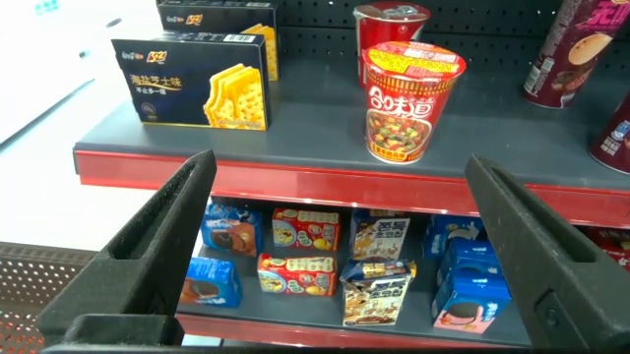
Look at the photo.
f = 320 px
**Question:** how about the cup noodles at (x=413, y=98), is it farther than 200mm from the camera
Yes or no?
**Answer:** Yes

**Question:** How far is the spot at pixel (x=545, y=233) from me, looking through this camera, in mm? A rough figure will do. Reply in plain English.
**Answer:** 92mm, roughly.

**Question:** The spot at pixel (x=341, y=53) and the spot at pixel (x=496, y=223): which is further from the camera? Reply in plain English.
**Answer:** The spot at pixel (x=341, y=53) is deeper.

**Question:** Depth estimate for the spot at pixel (x=406, y=92), please. Measure in mm. A rough figure will do. Reply in plain English.
**Answer:** 279mm from the camera.

**Question:** Estimate how far from the lens the spot at pixel (x=391, y=38) is. Measure in mm. A rough figure will do. Reply in plain English.
**Answer:** Looks like 399mm.

**Question:** Measure the straight-line distance from the spot at pixel (x=417, y=160) to the cup noodles at (x=413, y=98). Measure in mm. A rough figure will do. Reply in plain English.
**Answer:** Somewhere around 80mm.

**Question:** What's the as-the-crow-flies distance from the spot at pixel (x=341, y=53) to the spot at pixel (x=545, y=233), in mm? A rough figure will do. Reply in plain English.
**Answer:** ~530mm

